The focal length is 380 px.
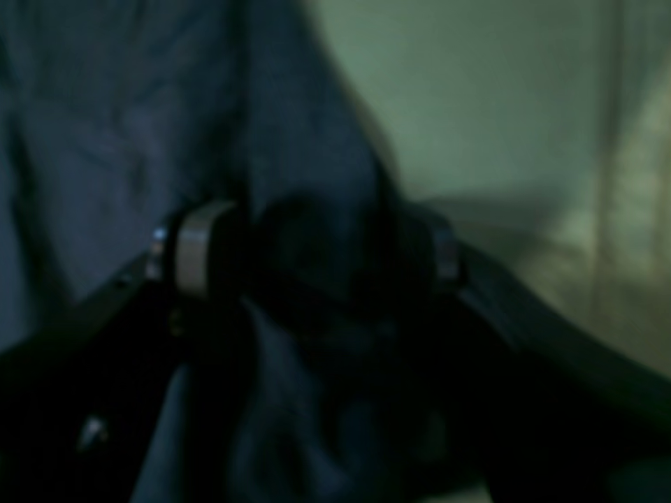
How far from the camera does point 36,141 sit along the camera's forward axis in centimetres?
14.2

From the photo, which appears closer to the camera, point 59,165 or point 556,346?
point 556,346

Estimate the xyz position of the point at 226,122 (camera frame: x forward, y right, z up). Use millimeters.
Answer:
(123, -36, 42)

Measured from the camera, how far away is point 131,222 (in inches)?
5.17

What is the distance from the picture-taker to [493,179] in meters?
0.120

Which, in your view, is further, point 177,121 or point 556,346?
point 177,121

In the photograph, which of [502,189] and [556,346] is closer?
[556,346]

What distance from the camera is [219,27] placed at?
0.125 metres

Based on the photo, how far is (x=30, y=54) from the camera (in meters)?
0.145

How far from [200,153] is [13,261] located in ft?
0.289

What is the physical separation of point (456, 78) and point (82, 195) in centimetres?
13.7

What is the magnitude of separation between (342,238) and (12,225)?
131 millimetres

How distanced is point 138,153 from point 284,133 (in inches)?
2.15

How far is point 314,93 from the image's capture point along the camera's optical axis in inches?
4.64

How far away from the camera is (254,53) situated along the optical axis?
4.84 inches

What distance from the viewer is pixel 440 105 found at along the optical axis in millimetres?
123

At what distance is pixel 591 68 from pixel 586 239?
0.165 ft

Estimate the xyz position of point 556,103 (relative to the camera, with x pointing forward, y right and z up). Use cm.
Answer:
(11.7, 6.5, 4.4)

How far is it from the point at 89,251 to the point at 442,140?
0.129m

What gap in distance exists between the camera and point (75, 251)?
0.136 metres

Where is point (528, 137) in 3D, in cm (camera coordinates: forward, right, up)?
(11.9, 5.8, 3.4)
